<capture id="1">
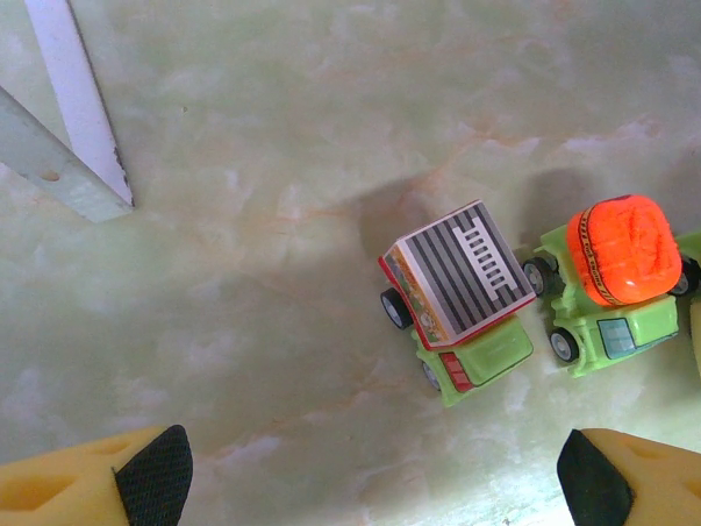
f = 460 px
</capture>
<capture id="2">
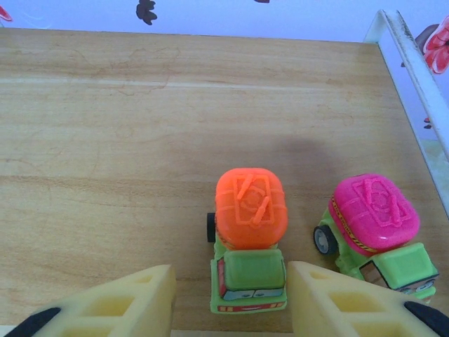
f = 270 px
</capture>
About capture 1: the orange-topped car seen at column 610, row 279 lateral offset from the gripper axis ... right 6 cm
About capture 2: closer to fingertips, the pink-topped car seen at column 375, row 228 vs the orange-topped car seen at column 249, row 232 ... the orange-topped car
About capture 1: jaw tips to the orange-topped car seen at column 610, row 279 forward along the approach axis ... 4 cm
